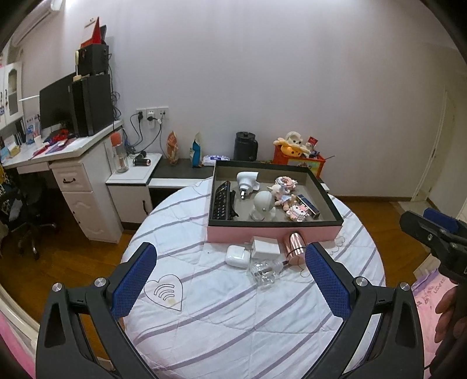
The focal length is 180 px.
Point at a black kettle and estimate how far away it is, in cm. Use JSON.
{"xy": [246, 146], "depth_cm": 112.3}
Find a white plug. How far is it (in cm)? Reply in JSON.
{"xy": [247, 181], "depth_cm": 44.1}
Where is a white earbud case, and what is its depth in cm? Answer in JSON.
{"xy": [238, 256], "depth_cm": 29.5}
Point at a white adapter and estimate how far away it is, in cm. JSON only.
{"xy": [266, 246], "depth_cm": 30.9}
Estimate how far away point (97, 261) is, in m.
0.930
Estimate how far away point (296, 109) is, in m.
1.130
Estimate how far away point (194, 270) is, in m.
0.281
